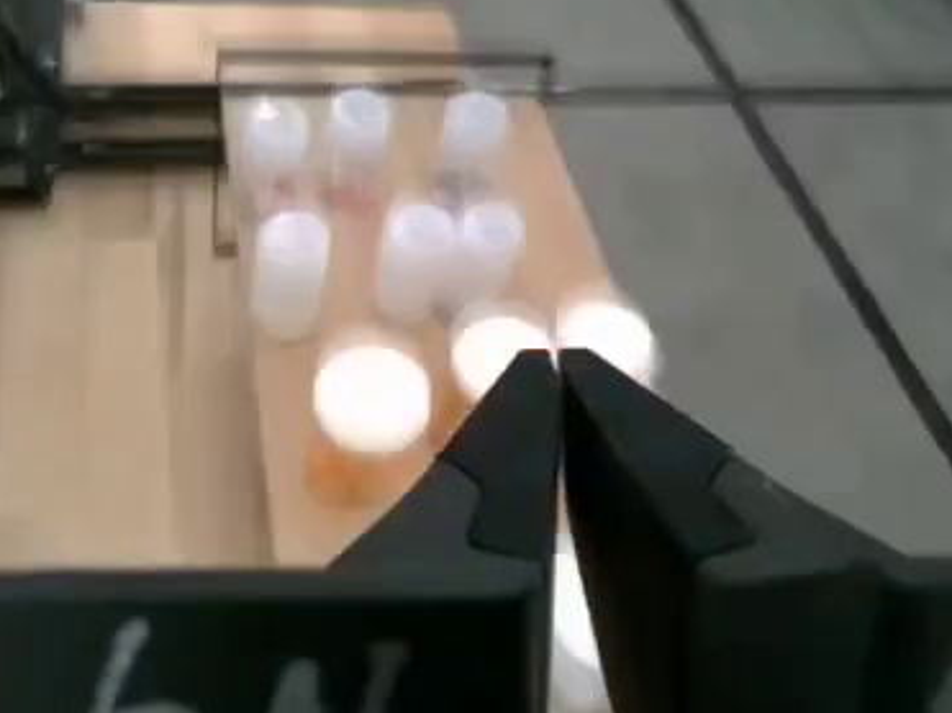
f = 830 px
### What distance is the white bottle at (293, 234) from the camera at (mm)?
375 millimetres

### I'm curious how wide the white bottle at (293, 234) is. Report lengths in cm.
3.2 centimetres

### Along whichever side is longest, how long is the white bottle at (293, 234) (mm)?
62 millimetres

